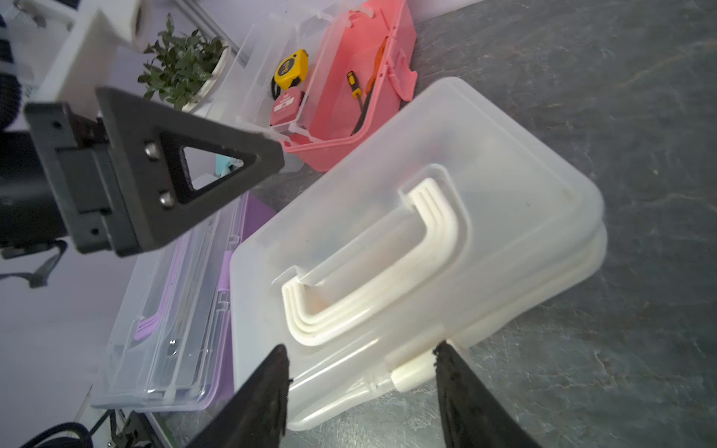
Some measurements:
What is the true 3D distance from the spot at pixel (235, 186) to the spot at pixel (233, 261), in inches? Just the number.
4.2
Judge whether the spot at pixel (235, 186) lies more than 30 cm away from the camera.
No
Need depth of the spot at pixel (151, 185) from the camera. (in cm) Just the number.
11.2
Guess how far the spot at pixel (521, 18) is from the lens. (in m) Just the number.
0.330
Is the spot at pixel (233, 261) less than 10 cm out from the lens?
No
